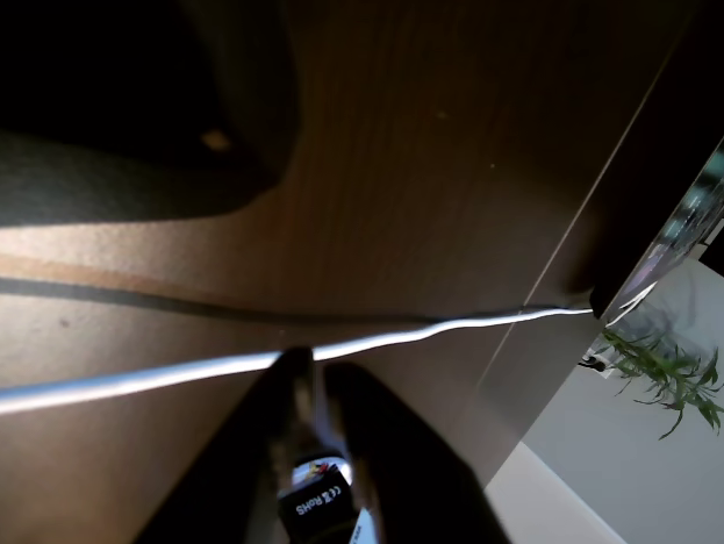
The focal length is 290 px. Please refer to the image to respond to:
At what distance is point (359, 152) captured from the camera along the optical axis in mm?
81

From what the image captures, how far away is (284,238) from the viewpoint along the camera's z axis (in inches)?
3.24

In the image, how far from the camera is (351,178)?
8.3 cm

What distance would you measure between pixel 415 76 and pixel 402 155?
0.80 inches

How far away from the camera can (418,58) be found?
0.08 meters

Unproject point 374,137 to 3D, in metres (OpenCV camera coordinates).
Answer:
(0.003, -0.037, 0.080)

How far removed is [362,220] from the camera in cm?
9.3

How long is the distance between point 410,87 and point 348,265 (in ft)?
0.18

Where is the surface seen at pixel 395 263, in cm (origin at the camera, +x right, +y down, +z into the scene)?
(1.3, -0.3, 11.3)

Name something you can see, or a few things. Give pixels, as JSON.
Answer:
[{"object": "pale wall", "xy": [639, 485]}]

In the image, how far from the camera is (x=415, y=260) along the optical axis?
11.8 centimetres

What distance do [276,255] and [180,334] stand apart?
0.04 m

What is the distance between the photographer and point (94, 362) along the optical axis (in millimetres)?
73

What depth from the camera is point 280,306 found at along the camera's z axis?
0.310 ft
